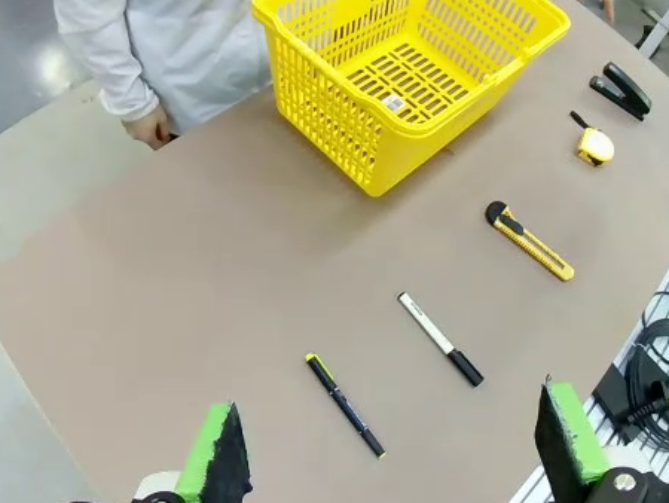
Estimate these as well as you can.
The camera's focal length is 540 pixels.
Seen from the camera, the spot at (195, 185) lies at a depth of 0.646m.
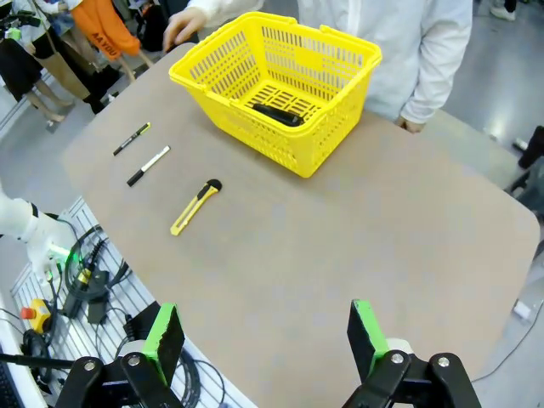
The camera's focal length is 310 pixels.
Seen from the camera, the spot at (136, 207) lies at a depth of 0.659m.
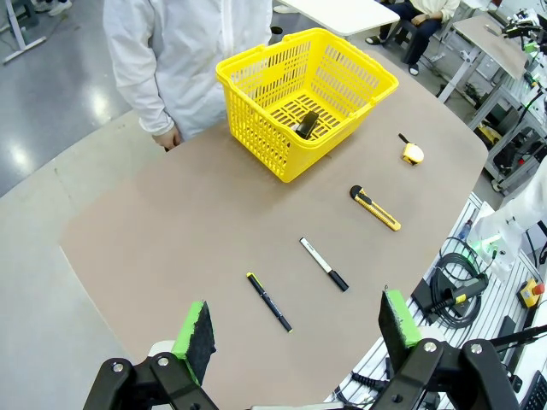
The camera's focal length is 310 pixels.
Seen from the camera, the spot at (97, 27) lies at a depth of 2.233m.
